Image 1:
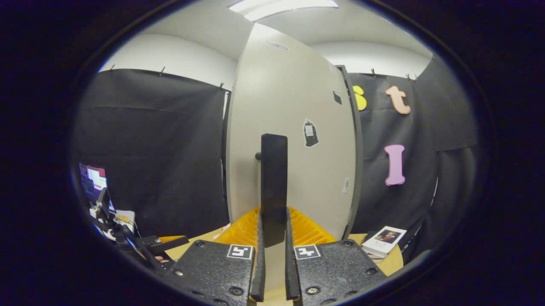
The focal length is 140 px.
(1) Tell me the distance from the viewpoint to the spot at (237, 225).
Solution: 9.7 centimeters
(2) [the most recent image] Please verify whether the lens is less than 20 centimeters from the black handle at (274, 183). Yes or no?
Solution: yes
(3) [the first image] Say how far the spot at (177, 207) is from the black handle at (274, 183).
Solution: 102.4 centimeters
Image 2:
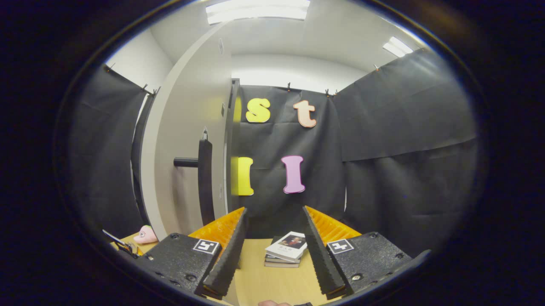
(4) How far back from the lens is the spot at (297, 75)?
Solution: 106.3 centimeters
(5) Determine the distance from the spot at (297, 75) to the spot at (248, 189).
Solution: 121.1 centimeters
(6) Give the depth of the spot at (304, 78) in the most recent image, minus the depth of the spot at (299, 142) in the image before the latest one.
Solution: 87.6 centimeters
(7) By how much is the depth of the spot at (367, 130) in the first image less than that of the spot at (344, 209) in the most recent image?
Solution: 15.3 centimeters
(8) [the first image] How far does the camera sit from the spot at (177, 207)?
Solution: 74.2 centimeters
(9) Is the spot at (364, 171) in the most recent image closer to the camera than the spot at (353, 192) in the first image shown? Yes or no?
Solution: no
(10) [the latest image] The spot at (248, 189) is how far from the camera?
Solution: 84.0 centimeters
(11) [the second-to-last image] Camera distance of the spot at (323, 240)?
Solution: 7.2 centimeters
